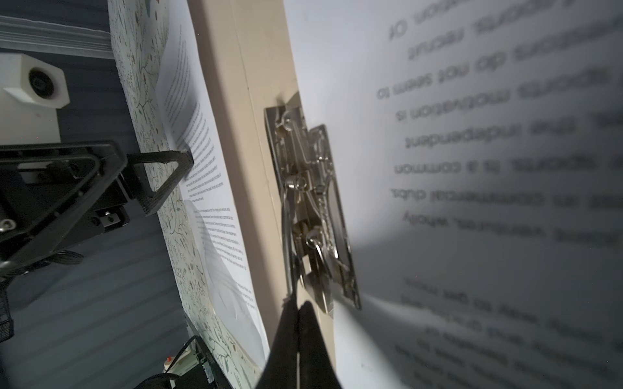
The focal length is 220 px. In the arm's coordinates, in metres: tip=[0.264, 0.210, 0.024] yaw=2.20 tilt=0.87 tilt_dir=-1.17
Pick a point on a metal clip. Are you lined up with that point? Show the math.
Metal clip: at (316, 246)
Where the gripper would land if lowered straight down: (319, 298)
Error right in the picture ≈ -0.001 m
Error up in the picture ≈ 0.026 m
Picture right, in the arm's axes = (cos(yaw), sin(yaw)) = (cos(2.20), sin(2.20)) = (-0.589, 0.808)
Picture up, in the arm's axes = (-sin(yaw), cos(yaw)) = (-0.808, -0.589)
Move = error right × picture right + error up × picture up = -0.001 × (-0.589, 0.808) + 0.026 × (-0.808, -0.589) = (-0.020, -0.016) m
Goal = tip + move = (0.264, 0.210) + (-0.020, -0.016) = (0.244, 0.194) m
Length of the move = √((-0.020)² + (-0.016)²) = 0.026 m
Lined up (within 0.02 m)? 0.026 ≥ 0.02, so no
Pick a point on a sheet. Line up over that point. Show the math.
Sheet: at (185, 108)
Where the gripper would land if lowered straight down: (319, 298)
Error right in the picture ≈ -0.184 m
Error up in the picture ≈ 0.084 m
Picture right, in the arm's axes = (cos(yaw), sin(yaw)) = (cos(2.20), sin(2.20)) = (-0.589, 0.808)
Picture up, in the arm's axes = (-sin(yaw), cos(yaw)) = (-0.808, -0.589)
Move = error right × picture right + error up × picture up = -0.184 × (-0.589, 0.808) + 0.084 × (-0.808, -0.589) = (0.041, -0.198) m
Goal = tip + move = (0.264, 0.210) + (0.041, -0.198) = (0.305, 0.012) m
Length of the move = √(0.041² + (-0.198)²) = 0.202 m
Lined up to begin with (within 0.02 m)? 0.202 ≥ 0.02, so no
